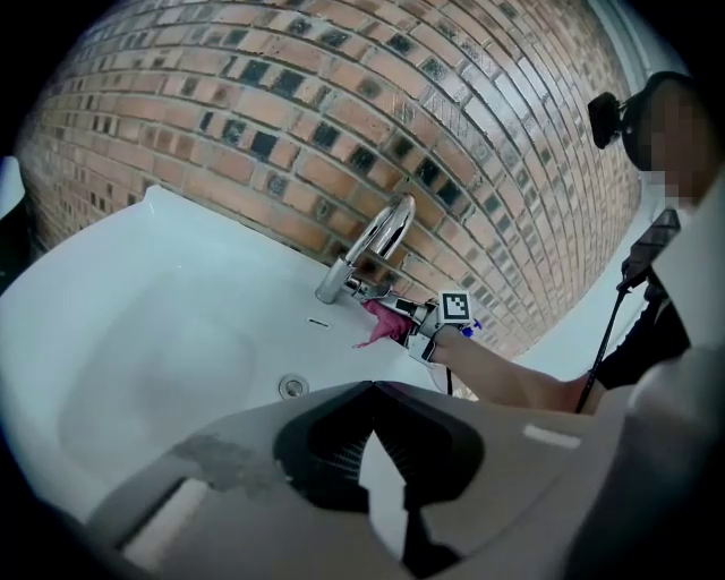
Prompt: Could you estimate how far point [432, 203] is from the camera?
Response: The depth is 32.2 cm.

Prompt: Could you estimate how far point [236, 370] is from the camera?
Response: The depth is 21.8 cm.

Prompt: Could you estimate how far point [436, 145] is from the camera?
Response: The depth is 25.7 cm.

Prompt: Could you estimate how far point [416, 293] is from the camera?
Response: The depth is 45.9 cm.

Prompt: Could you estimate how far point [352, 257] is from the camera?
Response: The depth is 31.0 cm.

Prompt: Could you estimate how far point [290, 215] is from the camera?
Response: The depth is 31.8 cm.

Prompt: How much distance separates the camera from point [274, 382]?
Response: Depth: 24.1 cm.

